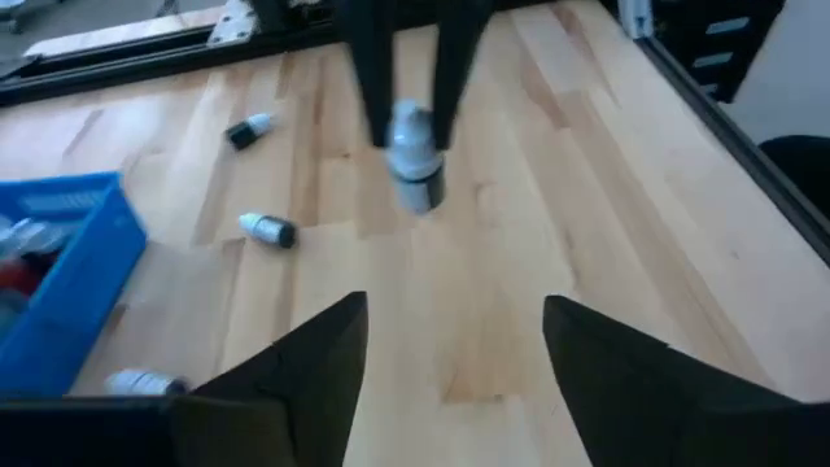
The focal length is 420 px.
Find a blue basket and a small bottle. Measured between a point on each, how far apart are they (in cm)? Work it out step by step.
Blue basket: pixel (47, 344), depth ≈ 23.8 cm
Small bottle: pixel (413, 160), depth ≈ 12.2 cm
Gap across the image ≈ 22.7 cm
Depth gap = 23.8 − 12.2 = 11.6 cm
Total distance = √(gap across the image² + depth gap²) = √(22.7² + 11.6²) = 25.5 cm
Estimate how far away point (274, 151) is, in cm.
37.7
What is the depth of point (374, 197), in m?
0.323
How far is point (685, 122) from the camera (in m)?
0.325
